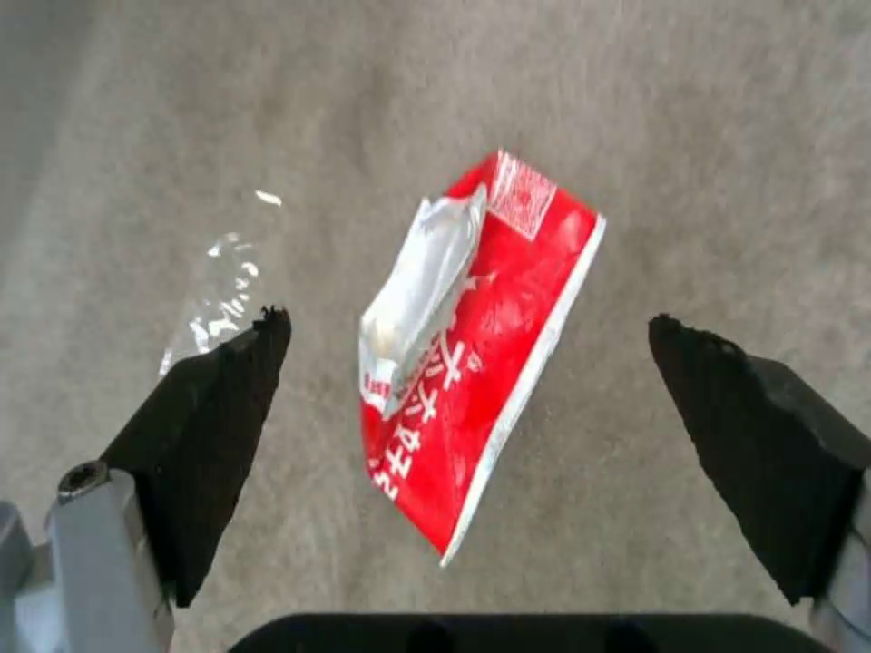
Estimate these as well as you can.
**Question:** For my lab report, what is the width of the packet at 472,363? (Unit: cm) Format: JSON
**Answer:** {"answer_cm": 9.8}

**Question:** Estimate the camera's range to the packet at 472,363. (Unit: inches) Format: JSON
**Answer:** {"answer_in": 9.0}

